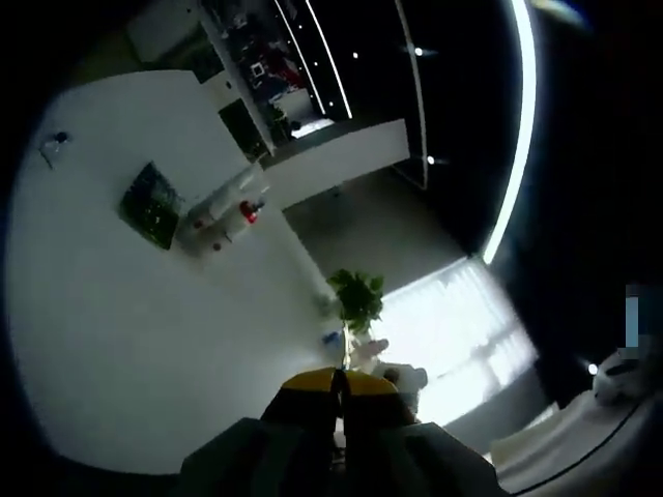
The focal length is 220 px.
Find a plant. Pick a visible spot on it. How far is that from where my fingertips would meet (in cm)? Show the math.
Where the fingertips would meet: at (337, 355), depth ~ 12.4 cm
Plant: at (357, 292), depth ~ 118.9 cm
Ahead = object depth - fingertip depth = 118.9 - 12.4 = 106.5 cm
Right of the fingertips ~ 9.2 cm
Down from the fingertips ~ 6.9 cm
Distance = sqrt(ahead**2 + right**2 + down**2) = sqrt(106.5**2 + 9.2**2 + 6.9**2) = 107.1 cm
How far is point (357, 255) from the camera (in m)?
2.971
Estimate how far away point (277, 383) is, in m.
0.420
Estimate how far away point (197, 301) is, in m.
0.300
